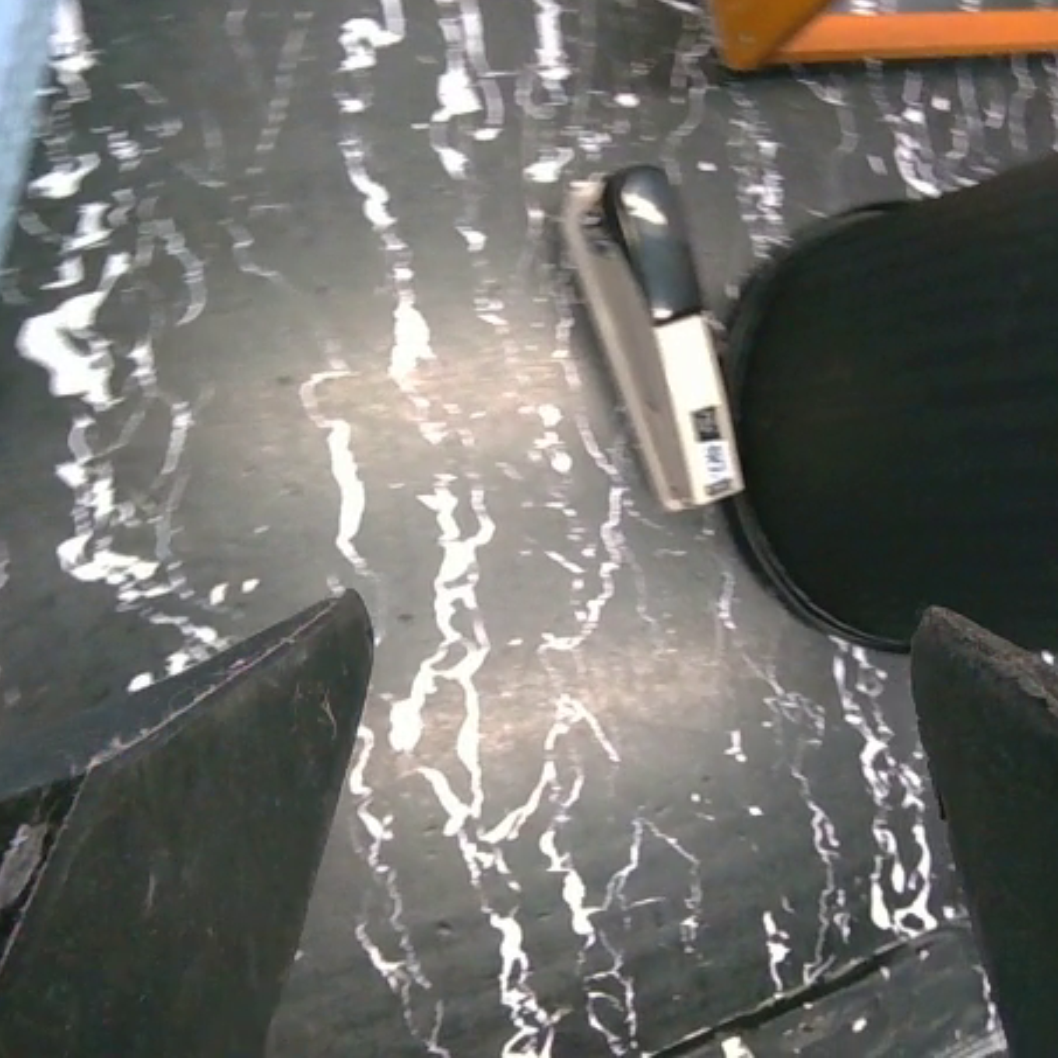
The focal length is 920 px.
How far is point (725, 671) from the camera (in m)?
0.444
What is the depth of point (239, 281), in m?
0.359
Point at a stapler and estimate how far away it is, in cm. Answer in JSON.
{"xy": [624, 216], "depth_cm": 36.4}
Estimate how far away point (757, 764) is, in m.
0.451
